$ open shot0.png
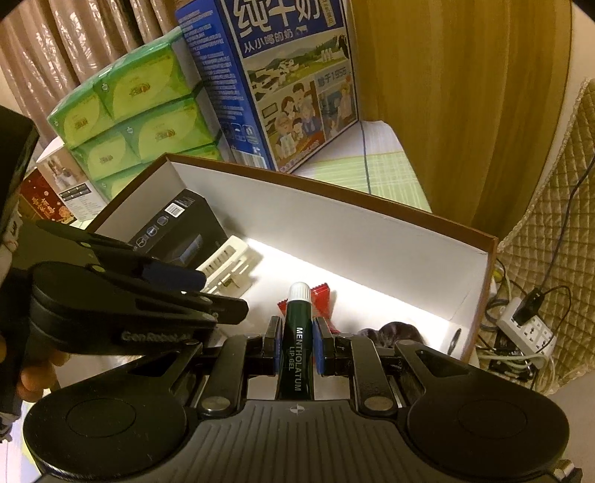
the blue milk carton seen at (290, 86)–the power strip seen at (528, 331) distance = 59.5 centimetres
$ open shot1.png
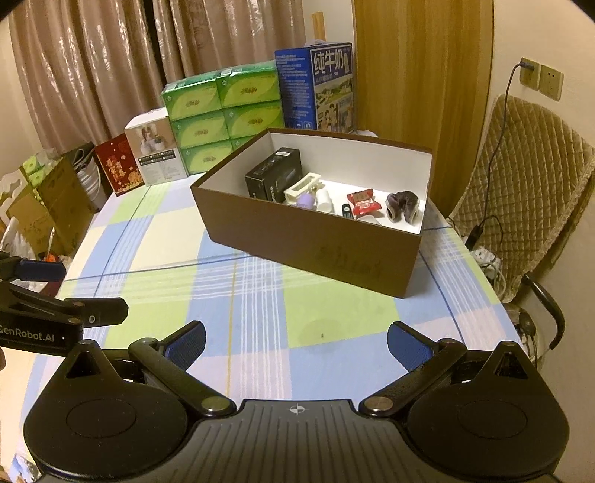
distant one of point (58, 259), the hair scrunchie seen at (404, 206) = point (58, 259)
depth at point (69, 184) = 103.5 centimetres
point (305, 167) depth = 57.1 centimetres
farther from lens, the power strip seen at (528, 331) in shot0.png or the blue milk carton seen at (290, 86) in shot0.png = the power strip
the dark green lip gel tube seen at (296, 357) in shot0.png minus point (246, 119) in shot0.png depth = -19.2 centimetres
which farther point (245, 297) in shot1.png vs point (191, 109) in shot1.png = point (191, 109) in shot1.png
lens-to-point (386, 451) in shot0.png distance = 4.2 centimetres
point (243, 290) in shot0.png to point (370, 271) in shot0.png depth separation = 5.5 centimetres
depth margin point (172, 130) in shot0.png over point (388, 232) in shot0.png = 14.4 centimetres
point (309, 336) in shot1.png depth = 33.8 centimetres
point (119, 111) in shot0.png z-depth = 28.6 centimetres
